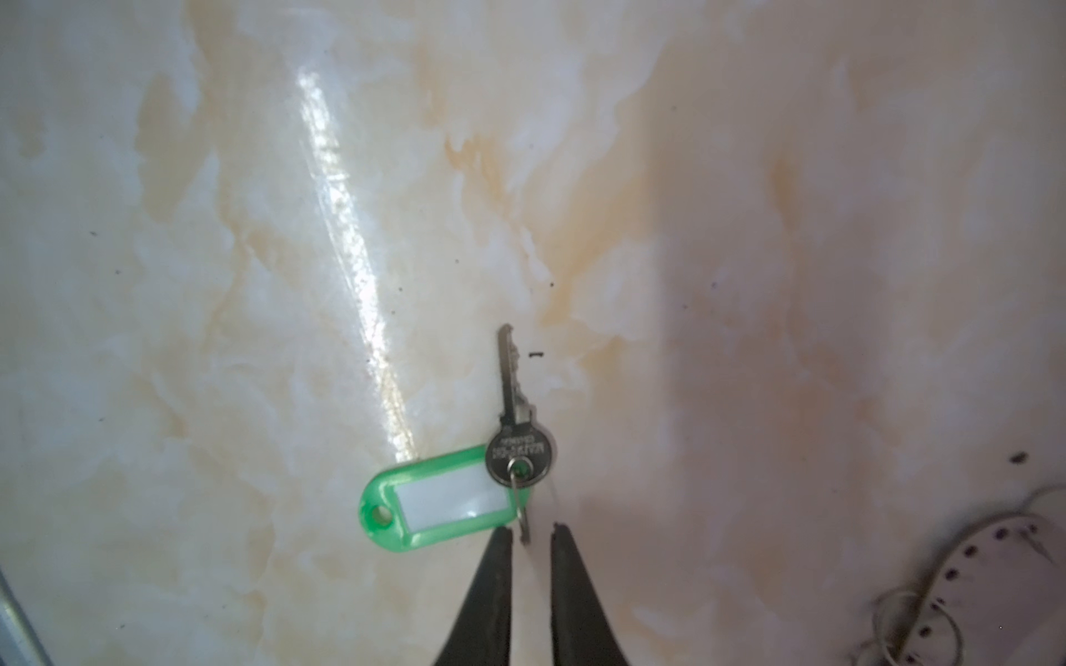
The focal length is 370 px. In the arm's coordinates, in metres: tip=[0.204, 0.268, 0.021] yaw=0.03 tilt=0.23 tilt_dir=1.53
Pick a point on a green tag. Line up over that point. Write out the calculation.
Green tag: pixel (444, 503)
Going straight down, the gripper lands at: (524, 510)
Offset right in the image ≈ -0.022 m
Offset up in the image ≈ 0.003 m
Image right, in the arm's axes = (cos(yaw), sin(yaw)) = (cos(0.03), sin(0.03)) = (1.000, 0.030)
Image up, in the arm's axes = (-sin(yaw), cos(yaw)) = (-0.030, 1.000)
Move = offset right × image right + offset up × image up = -0.022 × (1.000, 0.030) + 0.003 × (-0.030, 1.000) = (-0.022, 0.002) m
New position = tip + move = (0.204, 0.268) + (-0.022, 0.002) = (0.182, 0.270) m
Length of the move = √((-0.022)² + 0.002²) = 0.022 m
Lined up before the move (within 0.02 m)? 0.022 ≥ 0.02, so no
